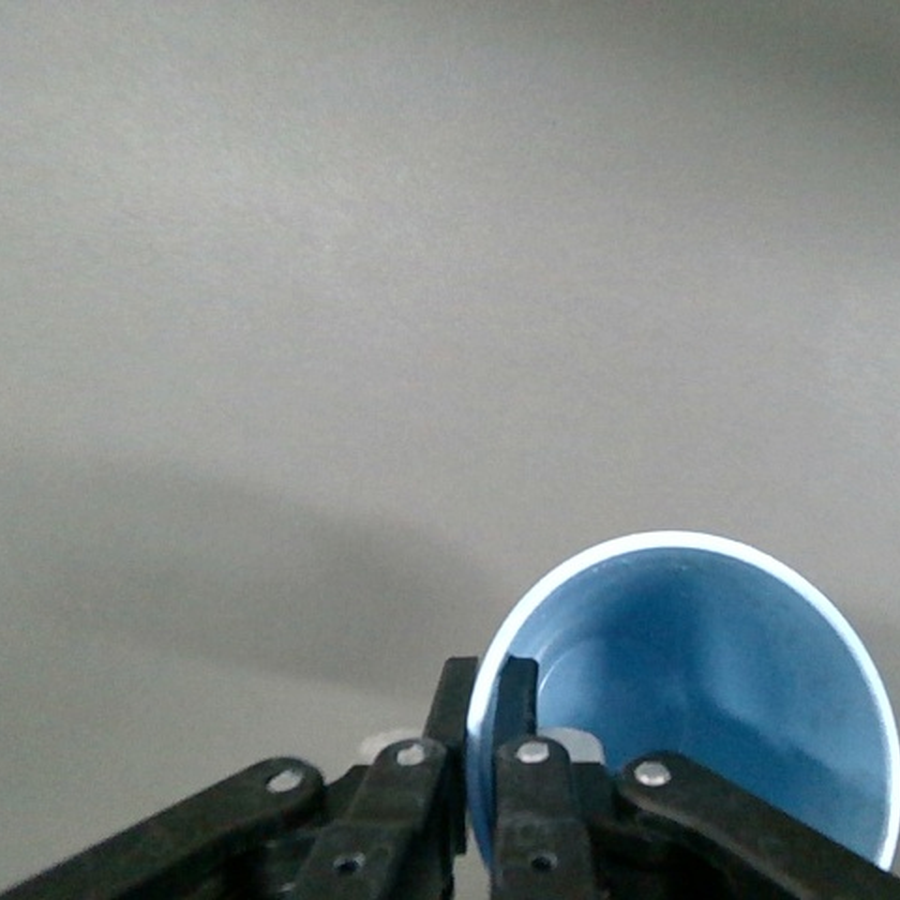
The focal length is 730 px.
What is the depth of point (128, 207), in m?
0.334
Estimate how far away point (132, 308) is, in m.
0.338
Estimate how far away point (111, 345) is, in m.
0.340
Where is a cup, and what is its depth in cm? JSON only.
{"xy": [692, 720], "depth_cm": 20.5}
